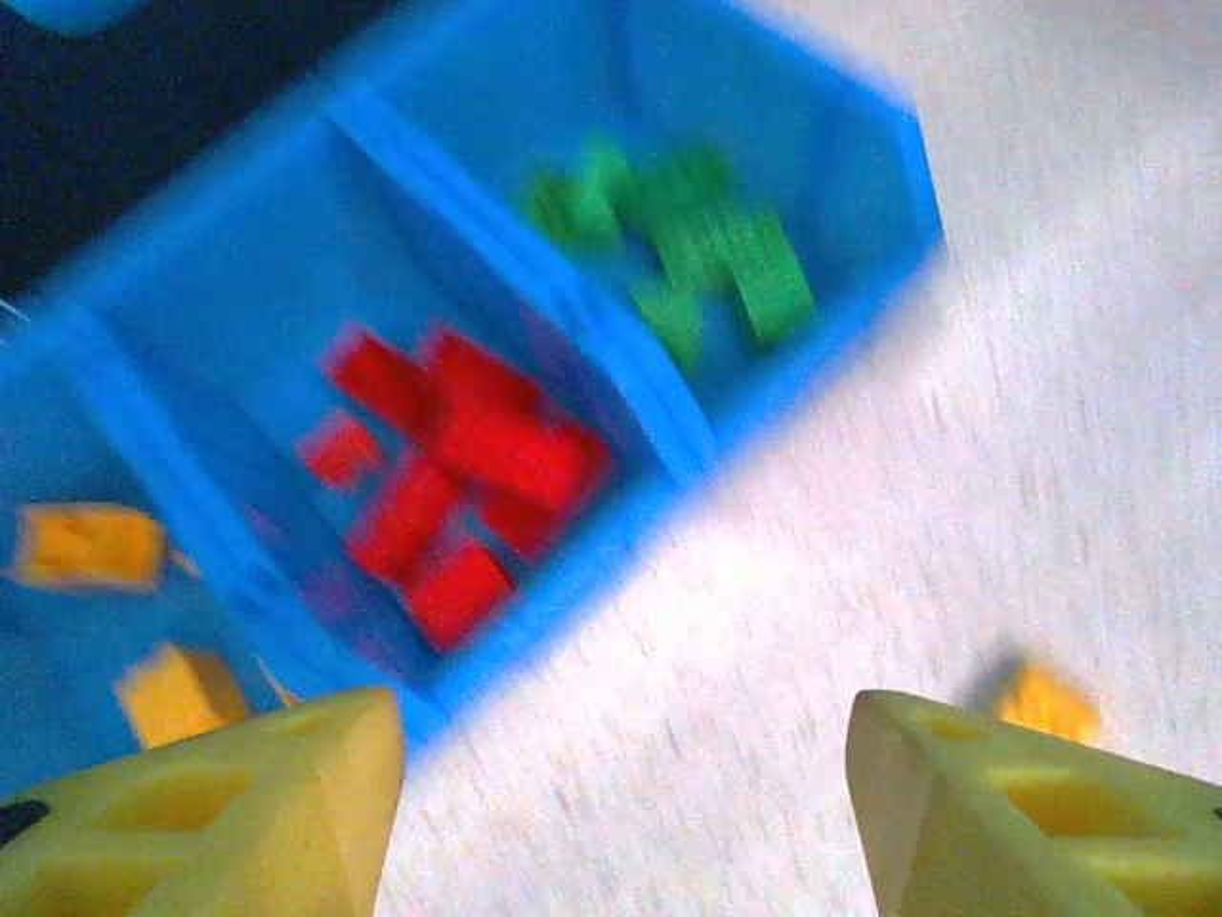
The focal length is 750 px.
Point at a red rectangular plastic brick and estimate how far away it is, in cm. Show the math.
Pixel: (451, 600)
Edge pixels: (419, 625), (499, 566)
Apparent size = √((499 − 419)² + (625 − 566)²) = 99 px
Real size ≈ 4.3 cm
Depth = focal length × real size ÷ apparent size = 750 × 4.3 ÷ 99 = 32.6 cm
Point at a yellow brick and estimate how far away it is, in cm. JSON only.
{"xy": [180, 696], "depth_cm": 32.4}
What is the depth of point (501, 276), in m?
0.29
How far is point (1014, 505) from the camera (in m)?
0.34
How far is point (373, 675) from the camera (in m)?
0.26
